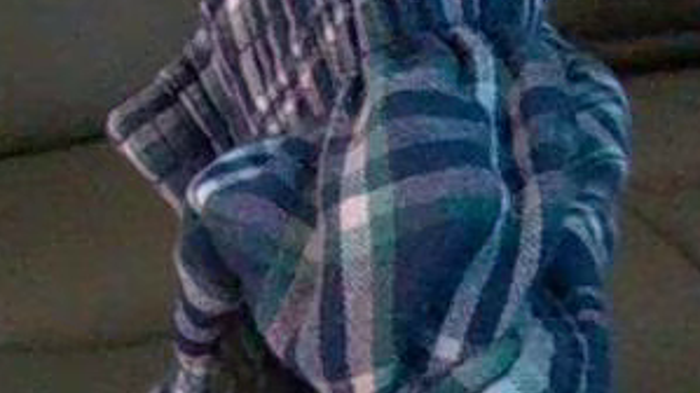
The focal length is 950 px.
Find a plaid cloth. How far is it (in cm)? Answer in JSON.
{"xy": [373, 136], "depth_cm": 7.6}
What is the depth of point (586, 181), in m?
0.09
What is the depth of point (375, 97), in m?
0.08
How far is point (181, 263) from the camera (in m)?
0.09
